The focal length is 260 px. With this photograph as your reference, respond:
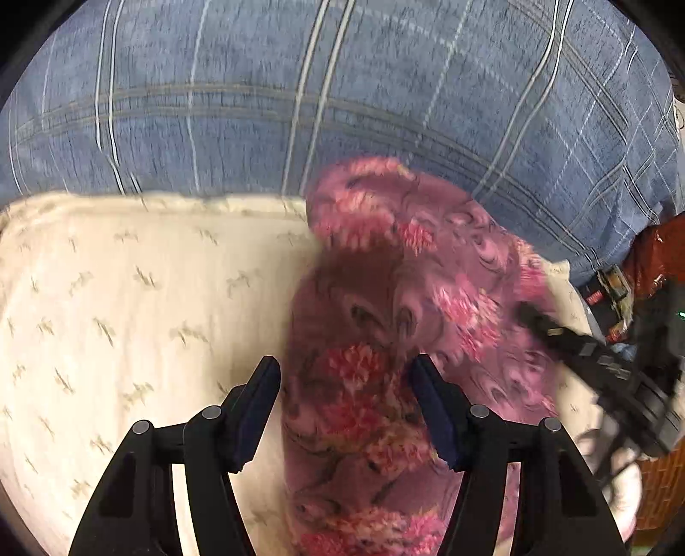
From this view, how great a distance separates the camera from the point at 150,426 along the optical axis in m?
0.06

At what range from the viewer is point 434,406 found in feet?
0.27

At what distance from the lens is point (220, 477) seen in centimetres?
4.7

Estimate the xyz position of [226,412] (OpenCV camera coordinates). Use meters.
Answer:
(-0.038, 0.040, 0.073)

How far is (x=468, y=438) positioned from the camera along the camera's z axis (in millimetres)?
62

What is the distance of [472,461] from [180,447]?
0.08 m

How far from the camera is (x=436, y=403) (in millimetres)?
82

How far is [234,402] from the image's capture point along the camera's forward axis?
79 millimetres

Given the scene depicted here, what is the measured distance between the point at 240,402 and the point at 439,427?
0.222 feet

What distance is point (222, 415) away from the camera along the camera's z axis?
7.1 cm

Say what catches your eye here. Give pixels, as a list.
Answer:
- blue checked bedspread [342, 86]
- cream patterned cloth [128, 308]

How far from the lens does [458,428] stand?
66 millimetres

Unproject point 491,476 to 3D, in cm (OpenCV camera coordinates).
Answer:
(3.6, 4.6, 4.4)
